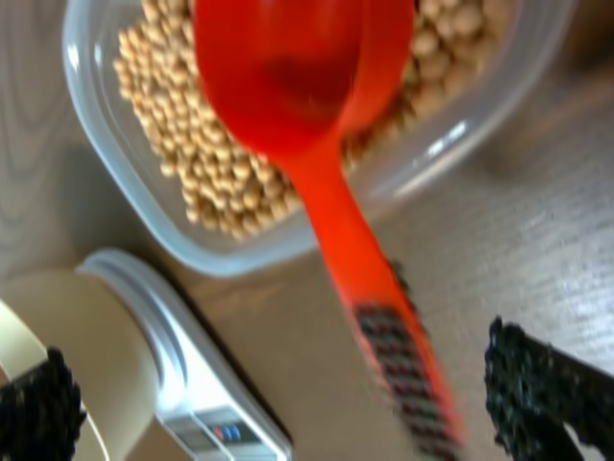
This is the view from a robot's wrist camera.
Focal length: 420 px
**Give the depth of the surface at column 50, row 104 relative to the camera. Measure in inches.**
12.1 in

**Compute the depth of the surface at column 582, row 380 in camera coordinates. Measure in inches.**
2.8 in

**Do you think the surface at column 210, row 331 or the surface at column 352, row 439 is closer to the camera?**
the surface at column 352, row 439

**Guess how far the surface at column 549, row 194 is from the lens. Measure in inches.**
6.0 in

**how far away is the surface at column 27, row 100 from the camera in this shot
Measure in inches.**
12.7 in

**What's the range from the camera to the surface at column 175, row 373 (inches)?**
11.9 in

